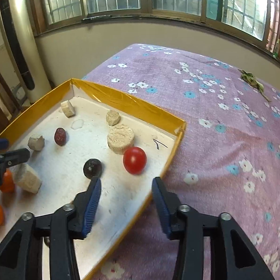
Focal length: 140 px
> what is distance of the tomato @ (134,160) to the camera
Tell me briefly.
15.9 cm from the camera.
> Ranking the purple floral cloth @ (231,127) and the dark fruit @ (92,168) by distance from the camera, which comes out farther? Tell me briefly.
Looks like the purple floral cloth.
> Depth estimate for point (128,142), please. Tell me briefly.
Around 17.5 cm.
